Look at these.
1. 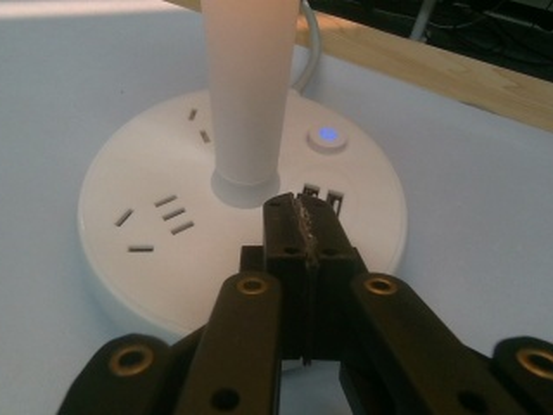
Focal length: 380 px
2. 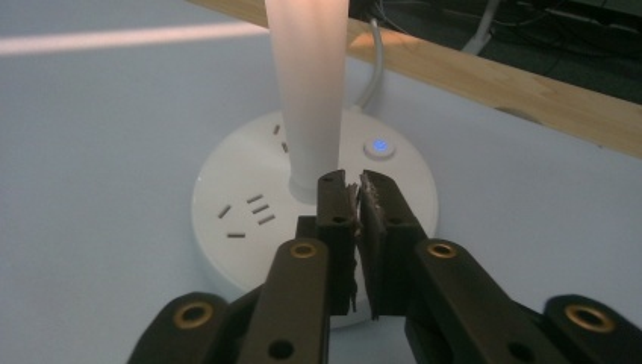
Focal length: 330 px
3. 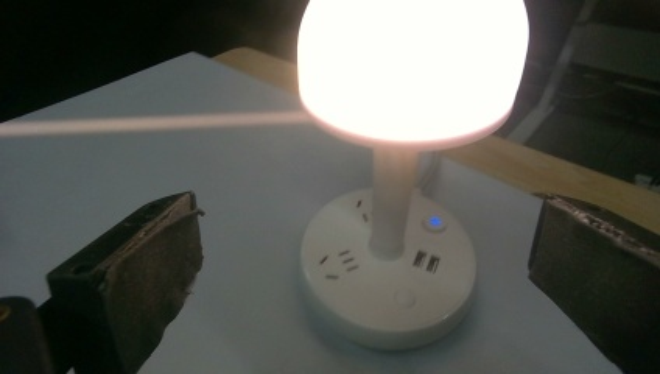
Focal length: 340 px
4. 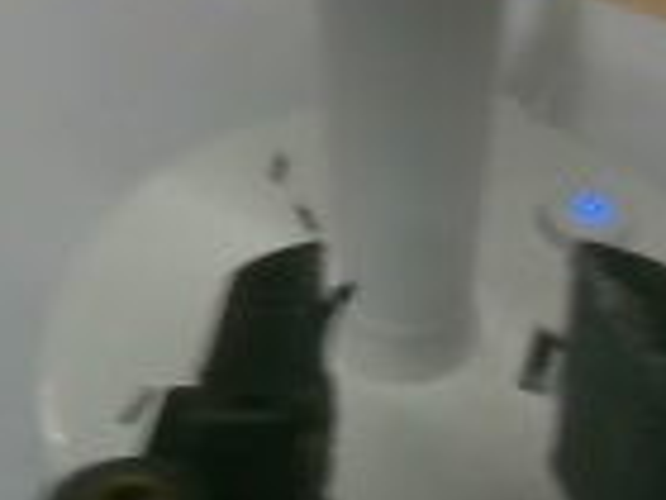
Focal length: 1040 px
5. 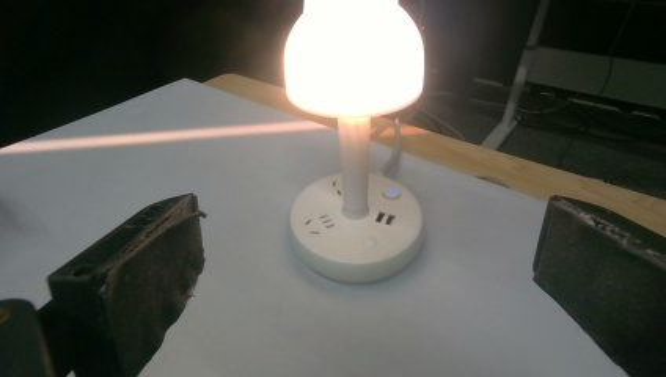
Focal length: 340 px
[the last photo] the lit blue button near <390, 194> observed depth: 0.31 meters.
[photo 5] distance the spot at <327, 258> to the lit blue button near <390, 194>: 0.09 meters.
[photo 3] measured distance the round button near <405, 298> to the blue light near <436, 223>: 0.06 meters.
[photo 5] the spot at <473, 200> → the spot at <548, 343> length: 0.15 meters.
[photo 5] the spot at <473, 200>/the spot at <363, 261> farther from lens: The spot at <473, 200>.
